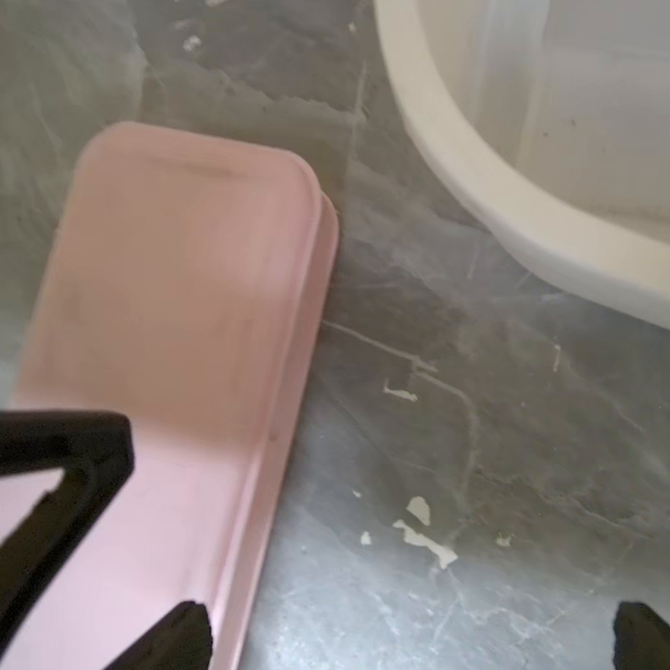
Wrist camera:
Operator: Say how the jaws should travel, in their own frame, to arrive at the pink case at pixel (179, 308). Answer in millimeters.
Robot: Move 74 mm left, 43 mm up and 75 mm forward.
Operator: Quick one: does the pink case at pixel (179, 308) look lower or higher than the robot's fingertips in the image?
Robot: In the image, the pink case at pixel (179, 308) appears higher than the robot's fingertips.
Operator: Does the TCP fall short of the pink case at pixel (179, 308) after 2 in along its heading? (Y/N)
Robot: Y
